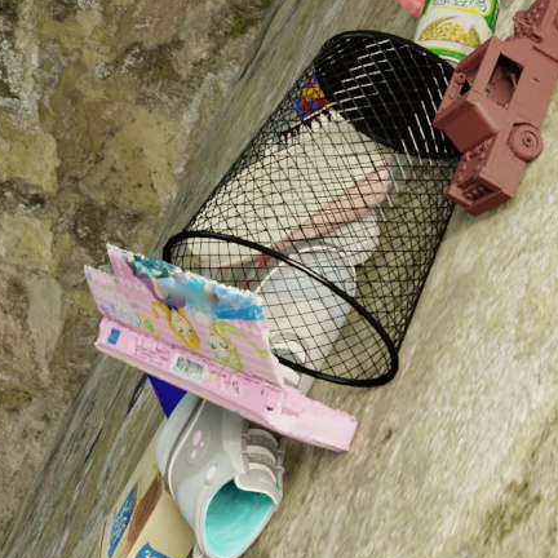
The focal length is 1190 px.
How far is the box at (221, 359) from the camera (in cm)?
87.1
